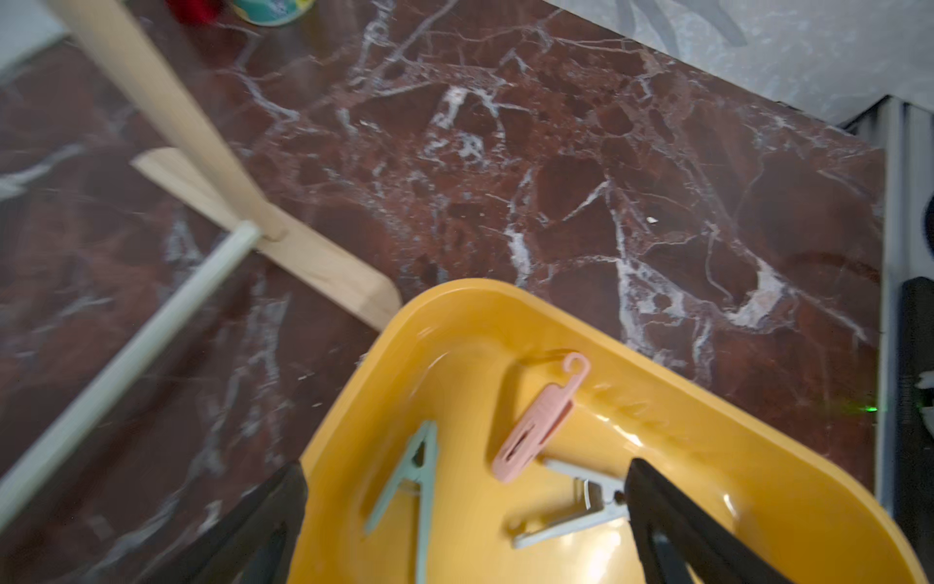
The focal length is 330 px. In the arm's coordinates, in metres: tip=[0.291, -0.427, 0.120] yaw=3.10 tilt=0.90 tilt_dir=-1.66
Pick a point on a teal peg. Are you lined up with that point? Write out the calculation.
Teal peg: pixel (425, 495)
Spot straight below the gripper: (455, 463)
Gap right in the picture ~ -0.016 m
Gap up in the picture ~ -0.014 m
Picture right, in the arm's axes = (cos(yaw), sin(yaw)) = (cos(3.10), sin(3.10)) = (-0.999, 0.042)
Picture up, in the arm's axes = (-sin(yaw), cos(yaw)) = (-0.042, -0.999)
Move = gap right * picture right + gap up * picture up = -0.016 * (-0.999, 0.042) + (-0.014) * (-0.042, -0.999) = (0.017, 0.013) m
Goal = tip + move = (0.291, -0.427) + (0.017, 0.013) = (0.308, -0.414) m
Distance to move = sqrt(0.017**2 + 0.013**2) = 0.021 m
Lined up (within 0.02 m)? 0.021 >= 0.02, so no
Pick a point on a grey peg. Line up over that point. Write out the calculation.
Grey peg: pixel (577, 527)
Spot straight below the gripper: (455, 463)
Gap right in the picture ~ 0.064 m
Gap up in the picture ~ -0.028 m
Picture right, in the arm's axes = (cos(yaw), sin(yaw)) = (cos(3.10), sin(3.10)) = (-0.999, 0.042)
Picture up, in the arm's axes = (-sin(yaw), cos(yaw)) = (-0.042, -0.999)
Move = gap right * picture right + gap up * picture up = 0.064 * (-0.999, 0.042) + (-0.028) * (-0.042, -0.999) = (-0.063, 0.031) m
Goal = tip + move = (0.291, -0.427) + (-0.063, 0.031) = (0.228, -0.396) m
Distance to move = sqrt((-0.063)**2 + 0.031**2) = 0.070 m
Lined up before moving (within 0.02 m)? 0.070 >= 0.02, so no
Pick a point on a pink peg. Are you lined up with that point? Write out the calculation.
Pink peg: pixel (541, 420)
Spot straight below the gripper: (455, 463)
Gap right in the picture ~ 0.046 m
Gap up in the picture ~ 0.020 m
Picture right, in the arm's axes = (cos(yaw), sin(yaw)) = (cos(3.10), sin(3.10)) = (-0.999, 0.042)
Picture up, in the arm's axes = (-sin(yaw), cos(yaw)) = (-0.042, -0.999)
Move = gap right * picture right + gap up * picture up = 0.046 * (-0.999, 0.042) + 0.020 * (-0.042, -0.999) = (-0.047, -0.018) m
Goal = tip + move = (0.291, -0.427) + (-0.047, -0.018) = (0.244, -0.445) m
Distance to move = sqrt((-0.047)**2 + (-0.018)**2) = 0.050 m
Lined up (within 0.02 m)? 0.050 >= 0.02, so no
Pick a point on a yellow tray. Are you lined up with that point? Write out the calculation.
Yellow tray: pixel (759, 506)
Spot straight below the gripper: (455, 463)
Gap right in the picture ~ 0.167 m
Gap up in the picture ~ -0.021 m
Picture right, in the arm's axes = (cos(yaw), sin(yaw)) = (cos(3.10), sin(3.10)) = (-0.999, 0.042)
Picture up, in the arm's axes = (-sin(yaw), cos(yaw)) = (-0.042, -0.999)
Move = gap right * picture right + gap up * picture up = 0.167 * (-0.999, 0.042) + (-0.021) * (-0.042, -0.999) = (-0.166, 0.028) m
Goal = tip + move = (0.291, -0.427) + (-0.166, 0.028) = (0.125, -0.399) m
Distance to move = sqrt((-0.166)**2 + 0.028**2) = 0.168 m
Lined up (within 0.02 m)? 0.168 >= 0.02, so no
